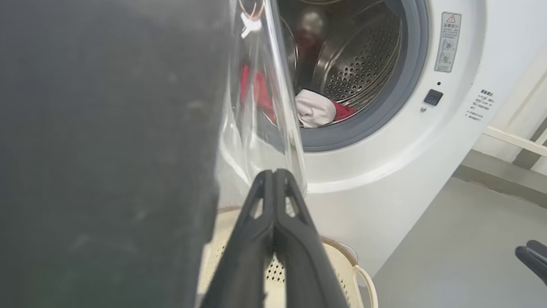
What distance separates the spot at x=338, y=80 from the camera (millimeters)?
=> I'd say 737 millimeters.
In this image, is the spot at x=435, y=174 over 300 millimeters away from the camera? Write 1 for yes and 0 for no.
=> 1
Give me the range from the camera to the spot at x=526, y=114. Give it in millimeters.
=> I'd say 1157 millimeters.
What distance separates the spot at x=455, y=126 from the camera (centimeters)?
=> The camera is 44.7 centimeters from the spot at x=455, y=126.
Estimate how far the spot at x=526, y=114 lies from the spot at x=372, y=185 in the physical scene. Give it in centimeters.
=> Straight line: 107.4 centimeters.
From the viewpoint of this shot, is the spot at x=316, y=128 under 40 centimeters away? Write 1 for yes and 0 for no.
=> 0
